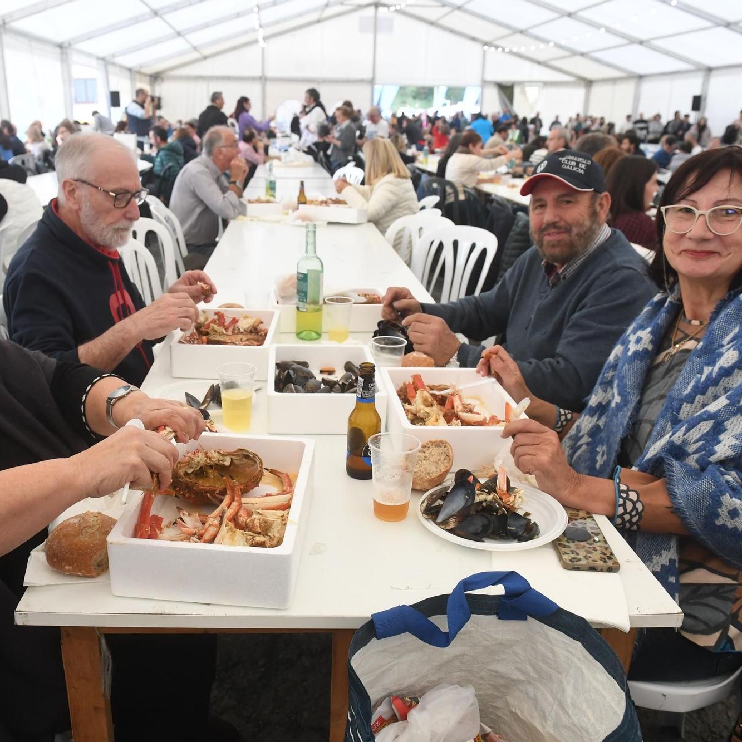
viewer distance to the blue patterned scarf seen at 723,424	133 cm
nearer to lens (the styrofoam food tray seen at 211,558 / the white ceramic plate seen at 531,505)	The styrofoam food tray
the beer bottle seen at 362,426 distance from lens	144 cm
camera depth of the spot at pixel 67,245	214 cm
